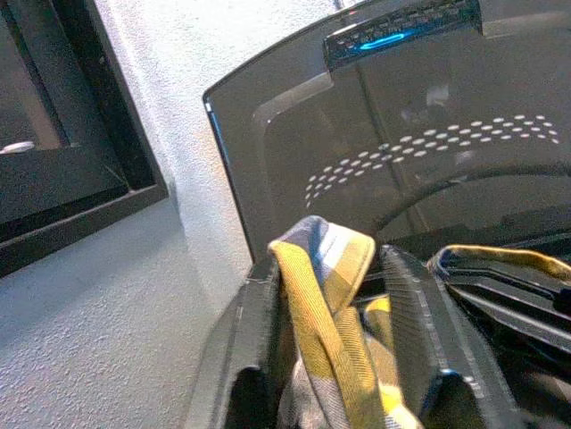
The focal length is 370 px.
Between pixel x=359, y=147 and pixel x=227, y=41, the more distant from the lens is pixel x=227, y=41.
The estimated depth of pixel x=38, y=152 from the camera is 41 cm.
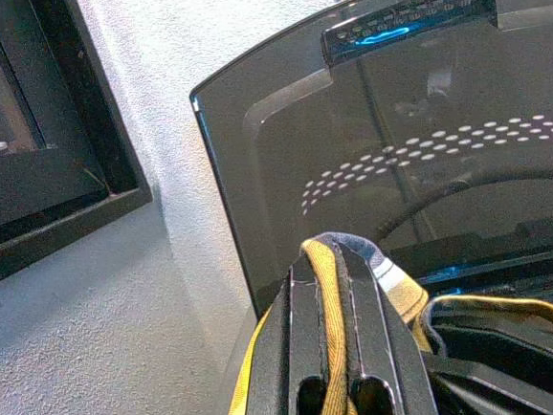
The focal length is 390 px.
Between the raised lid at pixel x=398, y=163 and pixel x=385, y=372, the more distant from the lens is the raised lid at pixel x=398, y=163.
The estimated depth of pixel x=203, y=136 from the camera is 39 cm.
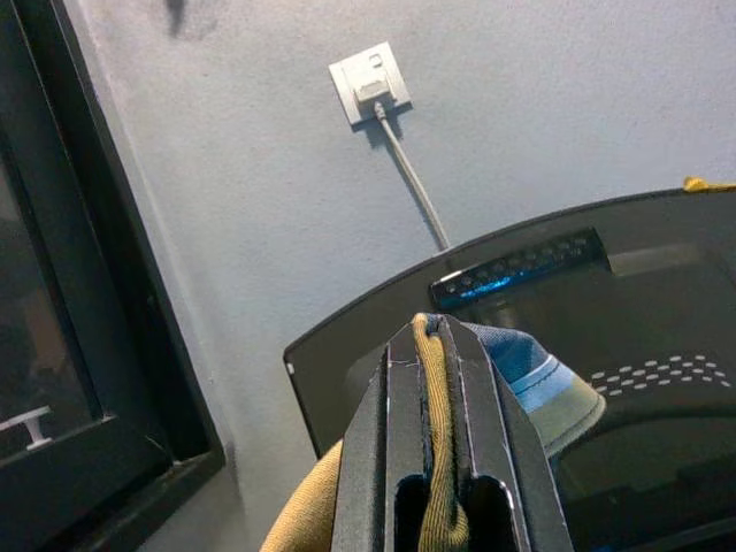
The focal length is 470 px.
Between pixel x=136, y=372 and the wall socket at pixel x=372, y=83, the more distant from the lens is the wall socket at pixel x=372, y=83.
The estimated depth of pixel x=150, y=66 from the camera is 64 cm.
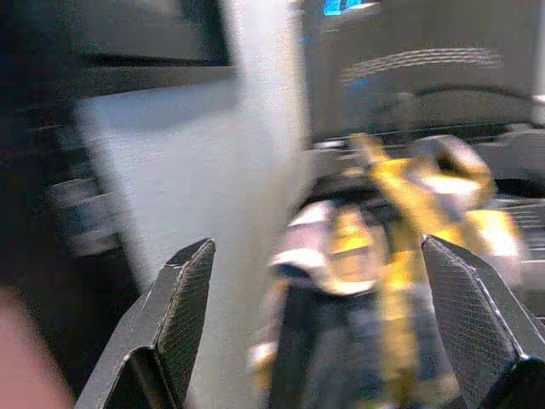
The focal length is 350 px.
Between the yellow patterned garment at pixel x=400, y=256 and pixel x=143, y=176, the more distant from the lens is pixel x=143, y=176.
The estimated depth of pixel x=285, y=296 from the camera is 35 cm.
